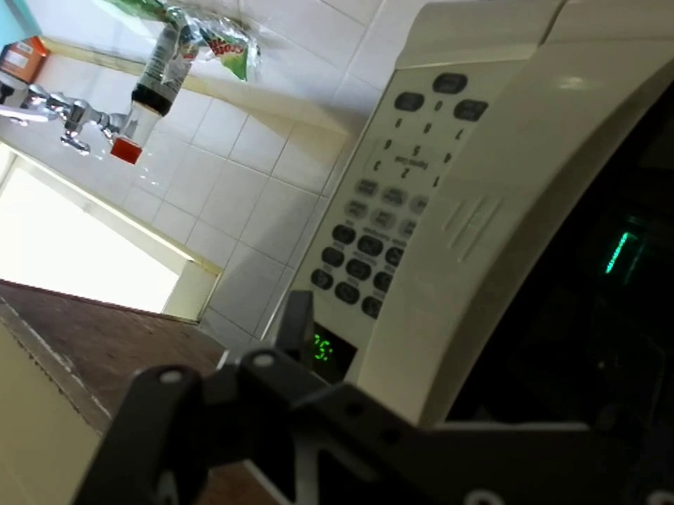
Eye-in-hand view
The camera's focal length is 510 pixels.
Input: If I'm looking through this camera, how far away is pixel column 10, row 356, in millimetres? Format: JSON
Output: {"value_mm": 440}
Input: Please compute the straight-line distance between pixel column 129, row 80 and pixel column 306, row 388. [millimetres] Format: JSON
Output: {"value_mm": 1154}
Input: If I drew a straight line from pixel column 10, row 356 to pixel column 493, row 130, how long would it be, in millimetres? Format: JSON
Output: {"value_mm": 436}
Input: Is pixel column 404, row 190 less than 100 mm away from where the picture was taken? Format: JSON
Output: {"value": false}
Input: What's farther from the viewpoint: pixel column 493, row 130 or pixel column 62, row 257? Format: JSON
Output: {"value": "pixel column 62, row 257"}
